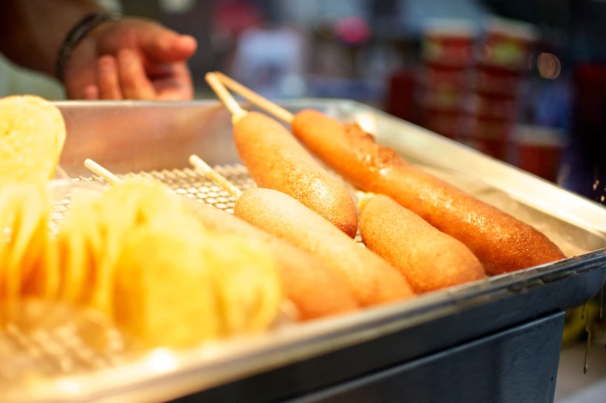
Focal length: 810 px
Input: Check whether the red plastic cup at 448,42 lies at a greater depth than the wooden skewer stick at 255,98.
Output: Yes
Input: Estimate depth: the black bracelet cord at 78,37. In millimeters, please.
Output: Roughly 823 millimeters
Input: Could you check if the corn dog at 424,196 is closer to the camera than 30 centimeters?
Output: No
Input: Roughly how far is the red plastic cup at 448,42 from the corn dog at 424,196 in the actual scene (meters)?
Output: Roughly 0.612 meters
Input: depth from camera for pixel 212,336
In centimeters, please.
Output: Roughly 45.2 centimeters
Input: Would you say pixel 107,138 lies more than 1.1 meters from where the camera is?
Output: No
